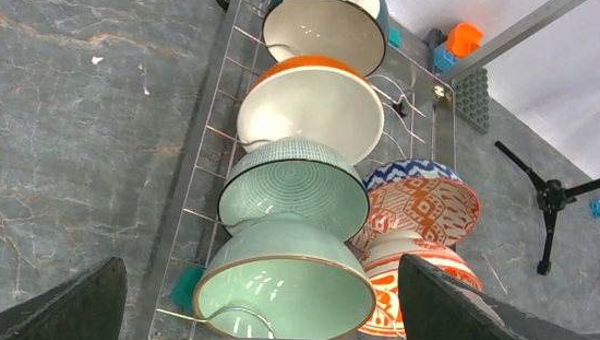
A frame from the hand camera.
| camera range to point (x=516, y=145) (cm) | 80 |
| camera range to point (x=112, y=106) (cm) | 39 |
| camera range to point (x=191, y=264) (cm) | 37 |
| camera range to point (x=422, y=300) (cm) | 12 |
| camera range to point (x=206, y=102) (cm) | 39 |
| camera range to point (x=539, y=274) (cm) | 70 |
